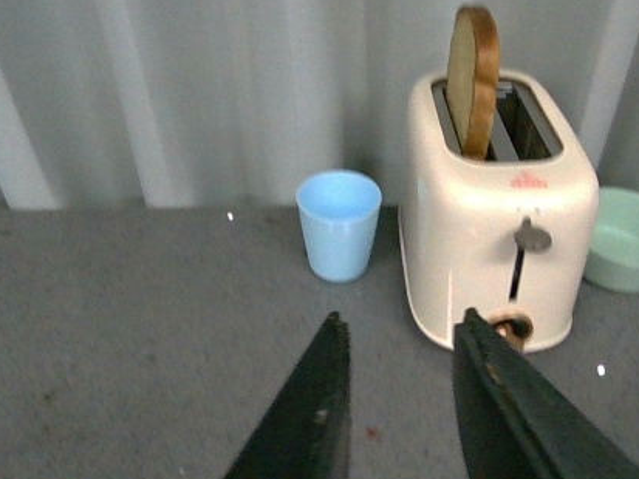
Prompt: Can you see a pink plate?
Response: no

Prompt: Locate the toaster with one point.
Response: (500,209)

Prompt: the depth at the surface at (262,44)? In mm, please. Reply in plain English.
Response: Around 581 millimetres.

